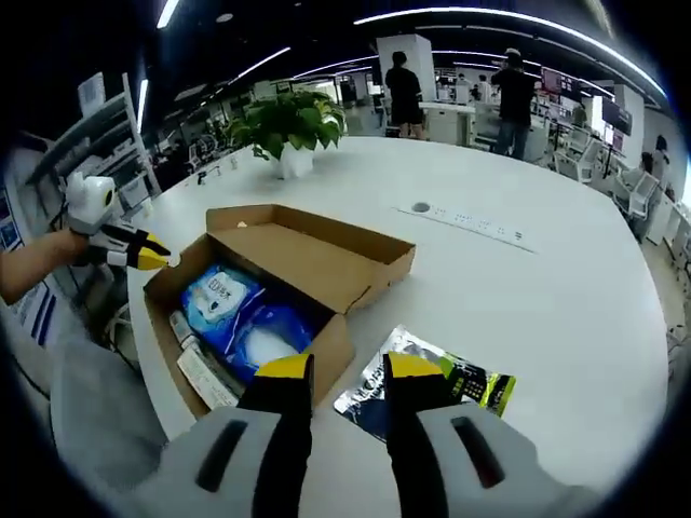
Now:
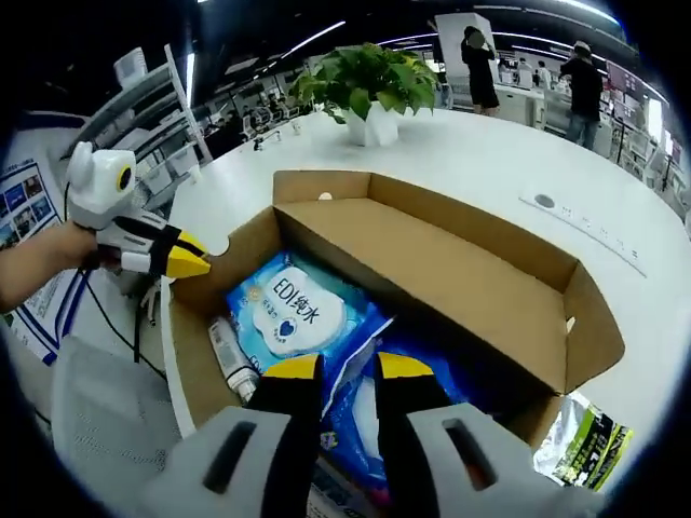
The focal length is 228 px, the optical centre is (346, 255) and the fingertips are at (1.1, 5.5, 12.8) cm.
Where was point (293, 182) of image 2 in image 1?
[219, 217]
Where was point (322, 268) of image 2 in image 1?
[236, 270]
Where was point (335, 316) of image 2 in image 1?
[239, 294]
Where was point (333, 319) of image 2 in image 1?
[238, 296]
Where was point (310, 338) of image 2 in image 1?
[226, 307]
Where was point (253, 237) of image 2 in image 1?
[195, 255]
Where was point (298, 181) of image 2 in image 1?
[223, 215]
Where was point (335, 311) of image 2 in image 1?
[240, 291]
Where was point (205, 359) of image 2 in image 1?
[169, 335]
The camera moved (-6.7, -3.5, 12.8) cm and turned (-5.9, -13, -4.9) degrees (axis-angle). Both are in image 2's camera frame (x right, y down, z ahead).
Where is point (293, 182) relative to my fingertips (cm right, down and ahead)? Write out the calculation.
In image 1: (219, 217)
Lens distortion: too large to triangulate
Depth ≈ 25.0 cm
Right of the camera ≈ -6.2 cm
Down from the camera ≈ -8.4 cm
From the fingertips = (right, down, depth) - fingertips = (-6.2, -8.4, 25.0) - (1.1, 5.5, 12.8) = (-7.3, -13.9, 12.2) cm
Would the fingertips close on that exact spot? no
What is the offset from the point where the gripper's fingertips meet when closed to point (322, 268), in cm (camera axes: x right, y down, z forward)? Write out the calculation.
In image 1: (236, 270)
Lens distortion: small
Corrected for the turn = (236, 270) rotated by (5.9, 13, 4.9) degrees = (295, 240)
Shift in y = 240 - 268 = -28 px
Pixels from centre = 240 - 255 = -15 px
Depth = (focal length * move down - pixels from centre * move ahead) / shift = (228 * (-3.5) - (-15) * 12.8) / (-28) = (-798 - (-192)) / (-28) = -606 / (-28) = 21.6 cm
Right of the camera = (x - centre x) * depth / focal length = (322 - 346) * 21.6 / 228 = -2.3 cm
Down from the camera = (y - centre y) * depth / focal length = (268 - 255) * 21.6 / 228 = 1.2 cm
From the fingertips = (right, down, depth) - fingertips = (-2.3, 1.2, 21.6) - (1.1, 5.5, 12.8) = (-3.4, -4.3, 8.8) cm
Would the fingertips close on that exact spot? no
